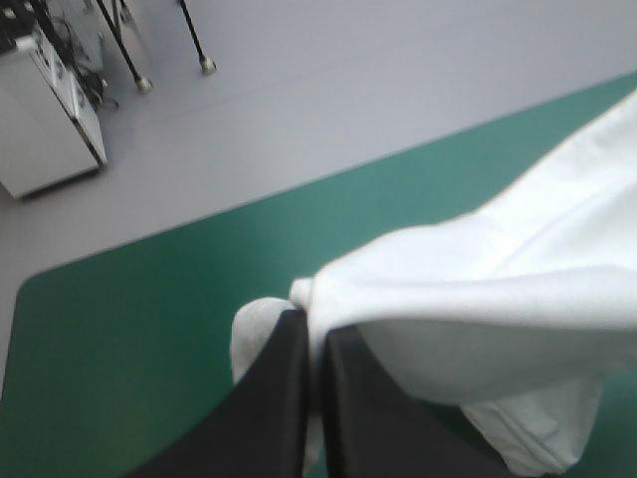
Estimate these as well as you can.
Can you tell me which is farther away, point (x=385, y=110) or point (x=126, y=450)? Answer: The more distant is point (x=385, y=110).
how much further back is point (x=544, y=73) compared to point (x=49, y=453)
Use inches. Answer: It's 66.0 inches deeper.
Camera distance of point (x=332, y=409), in inches? Answer: Close to 3.5 inches.
checking depth order, point (x=590, y=100) or point (x=271, y=377) nearer the camera? Answer: Point (x=271, y=377), I think.
How far would I have to move to get from point (x=544, y=73) to point (x=590, y=100) in a straight line, in inches? Answer: Around 61.9 inches.
